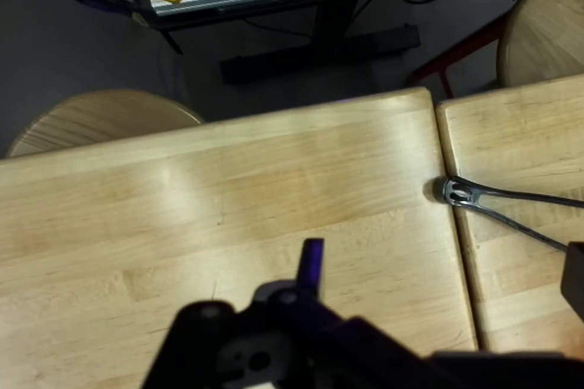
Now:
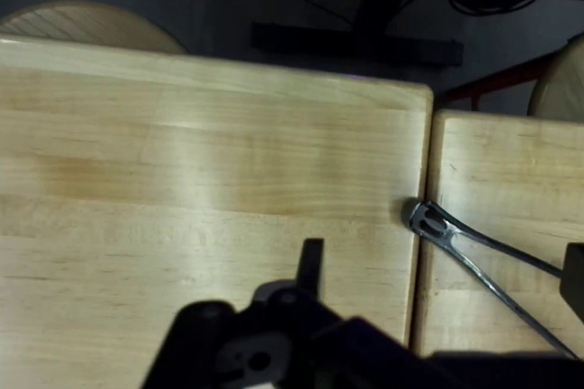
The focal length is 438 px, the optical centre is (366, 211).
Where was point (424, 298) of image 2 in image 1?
[469, 253]
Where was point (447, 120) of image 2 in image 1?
[446, 110]
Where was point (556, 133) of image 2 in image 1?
[533, 93]
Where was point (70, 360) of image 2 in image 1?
hidden
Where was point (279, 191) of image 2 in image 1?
[334, 204]
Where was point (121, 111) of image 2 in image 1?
[197, 178]
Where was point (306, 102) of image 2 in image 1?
[335, 128]
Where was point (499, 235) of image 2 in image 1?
[513, 187]
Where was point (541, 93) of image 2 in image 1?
[504, 55]
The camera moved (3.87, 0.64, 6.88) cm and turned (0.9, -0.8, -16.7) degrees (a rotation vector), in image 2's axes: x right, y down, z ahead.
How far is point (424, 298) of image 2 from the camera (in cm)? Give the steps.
In image 1: (469, 253)
Lens distortion: small
Corrected for the turn = (469, 253) rotated by (-0.9, 0.8, 16.7) degrees = (458, 289)
Parallax in x = 458 - 424 = 34 px
Pixels from centre = 458 - 366 = 92 px
Depth = (focal length * move right - pixels from centre * move ahead) / parallax = (438 * 3.87 - 92 * 6.88) / 34 = (1695.06 - 632.96) / 34 = 1062.1 / 34 = 31.2 cm
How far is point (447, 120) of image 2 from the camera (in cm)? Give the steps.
In image 1: (446, 110)
Lens distortion: small
Corrected for the turn = (446, 110) rotated by (-0.9, 0.8, 16.7) degrees = (477, 145)
Parallax in x = 477 - 447 = 30 px
Pixels from centre = 477 - 366 = 111 px
Depth = (focal length * move right - pixels from centre * move ahead) / parallax = (438 * 3.87 - 111 * 6.88) / 30 = (1695.06 - 763.68) / 30 = 931.38 / 30 = 31.0 cm
